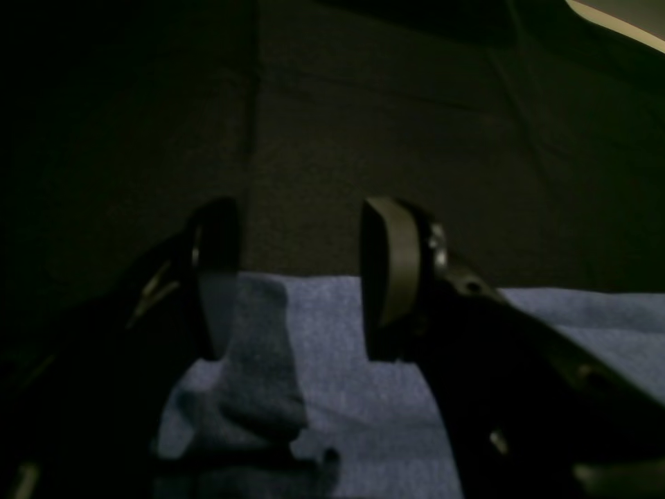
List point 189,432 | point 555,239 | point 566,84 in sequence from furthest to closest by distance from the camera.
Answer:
1. point 566,84
2. point 555,239
3. point 189,432

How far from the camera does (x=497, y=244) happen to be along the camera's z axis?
0.248 metres

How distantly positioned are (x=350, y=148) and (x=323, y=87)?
62 millimetres

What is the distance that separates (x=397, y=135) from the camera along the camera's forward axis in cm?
27.7

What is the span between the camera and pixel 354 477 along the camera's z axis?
0.436 feet

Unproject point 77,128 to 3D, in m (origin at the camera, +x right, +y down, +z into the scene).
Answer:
(-0.137, -0.065, 0.194)

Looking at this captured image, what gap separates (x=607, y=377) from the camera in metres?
0.059

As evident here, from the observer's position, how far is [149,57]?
0.796 ft

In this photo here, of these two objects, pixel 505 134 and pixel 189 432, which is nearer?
pixel 189 432

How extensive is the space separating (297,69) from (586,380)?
0.924ft

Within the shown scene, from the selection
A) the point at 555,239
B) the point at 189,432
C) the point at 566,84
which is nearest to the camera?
the point at 189,432

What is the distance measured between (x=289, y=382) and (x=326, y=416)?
0.060 ft

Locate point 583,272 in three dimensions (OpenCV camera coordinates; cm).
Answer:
(16.7, 1.6, 26.0)

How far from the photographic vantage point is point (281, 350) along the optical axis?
140mm

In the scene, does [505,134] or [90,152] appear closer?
[90,152]

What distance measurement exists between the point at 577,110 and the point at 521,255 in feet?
0.672

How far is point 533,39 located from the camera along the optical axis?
416mm

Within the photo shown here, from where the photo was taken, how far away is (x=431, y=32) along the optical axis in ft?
1.213

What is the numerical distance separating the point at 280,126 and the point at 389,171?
0.078 m

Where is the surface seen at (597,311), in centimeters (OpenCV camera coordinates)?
(15.1, 3.6, 22.4)

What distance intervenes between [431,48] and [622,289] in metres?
0.254

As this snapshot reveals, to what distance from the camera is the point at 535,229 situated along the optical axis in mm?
267

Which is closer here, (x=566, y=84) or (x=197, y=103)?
(x=197, y=103)
